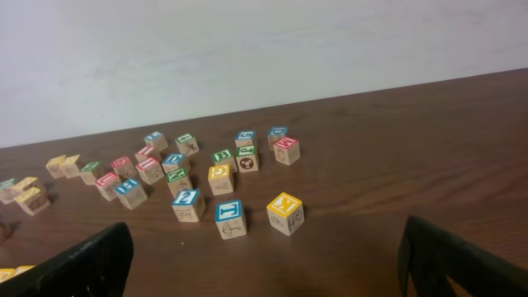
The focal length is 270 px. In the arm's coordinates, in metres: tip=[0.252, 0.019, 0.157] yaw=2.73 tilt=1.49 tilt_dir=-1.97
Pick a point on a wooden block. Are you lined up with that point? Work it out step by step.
Wooden block: pixel (285, 207)
Where the gripper would land if lowered straight down: below the image
Offset right in the image ≈ 0.001 m
Offset up in the image ≈ 0.158 m
Image right, in the arm's axes = (cos(yaw), sin(yaw)) = (cos(2.73), sin(2.73)) = (-0.916, 0.400)
Image up, in the arm's axes = (-sin(yaw), cos(yaw)) = (-0.400, -0.916)
Move = offset right * image right + offset up * image up = 0.001 * (-0.916, 0.400) + 0.158 * (-0.400, -0.916) = (-0.064, -0.144) m
Goal = tip + move = (0.252, 0.019) + (-0.064, -0.144) = (0.188, -0.125) m
Length of the move = sqrt((-0.064)^2 + (-0.144)^2) = 0.158 m
Lined up (within 0.02 m)? 0.158 >= 0.02, so no
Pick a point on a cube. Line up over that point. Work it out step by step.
Cube: pixel (187, 203)
Where the gripper would land if lowered straight down: below the image
Offset right in the image ≈ -0.118 m
Offset up in the image ≈ 0.188 m
Image right, in the arm's axes = (cos(yaw), sin(yaw)) = (cos(2.73), sin(2.73)) = (-0.916, 0.400)
Image up, in the arm's axes = (-sin(yaw), cos(yaw)) = (-0.400, -0.916)
Move = offset right * image right + offset up * image up = -0.118 * (-0.916, 0.400) + 0.188 * (-0.400, -0.916) = (0.033, -0.219) m
Goal = tip + move = (0.252, 0.019) + (0.033, -0.219) = (0.285, -0.200) m
Length of the move = sqrt(0.033^2 + (-0.219)^2) = 0.221 m
Already lined up (within 0.02 m)? 0.221 >= 0.02, so no
